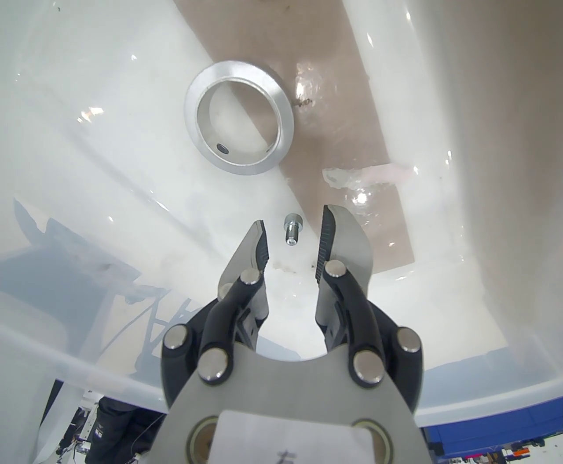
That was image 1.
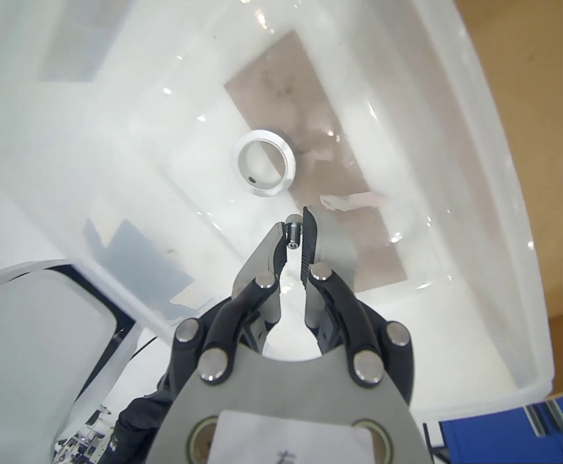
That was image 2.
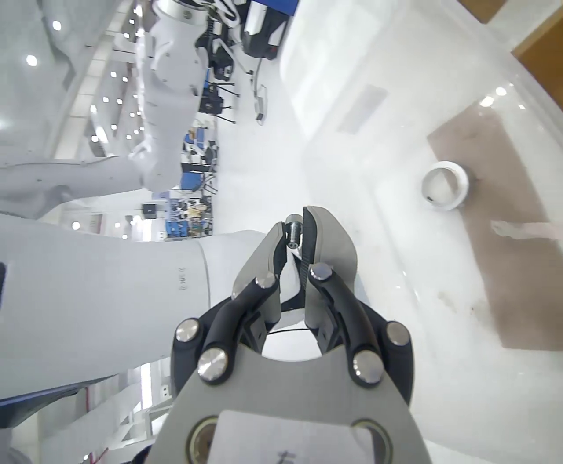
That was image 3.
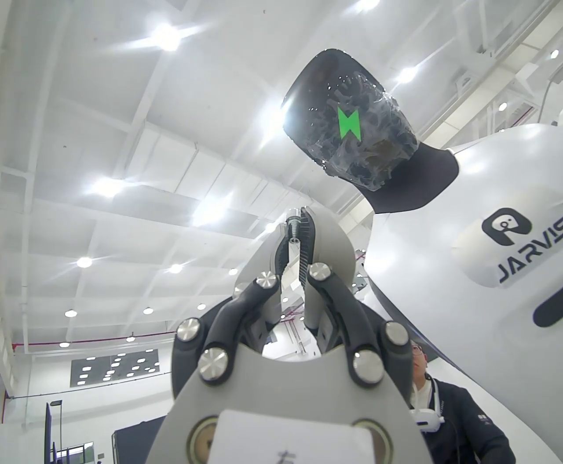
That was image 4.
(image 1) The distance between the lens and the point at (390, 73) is 9.5 cm.
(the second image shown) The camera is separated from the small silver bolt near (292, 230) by 12.6 cm.
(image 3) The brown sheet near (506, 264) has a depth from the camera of 17.4 cm.
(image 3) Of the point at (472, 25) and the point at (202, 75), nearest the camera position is the point at (472, 25).
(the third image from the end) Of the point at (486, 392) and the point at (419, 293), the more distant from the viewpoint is the point at (486, 392).
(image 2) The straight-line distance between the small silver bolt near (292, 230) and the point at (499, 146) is 14.5 cm.
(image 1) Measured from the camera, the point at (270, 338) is 26.9 cm away.
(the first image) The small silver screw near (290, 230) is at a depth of 14.1 cm.
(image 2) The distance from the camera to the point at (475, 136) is 13.2 cm.
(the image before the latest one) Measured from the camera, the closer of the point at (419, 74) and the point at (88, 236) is the point at (419, 74).
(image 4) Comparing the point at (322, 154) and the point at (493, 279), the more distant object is the point at (322, 154).
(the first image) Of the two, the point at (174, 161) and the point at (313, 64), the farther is the point at (174, 161).
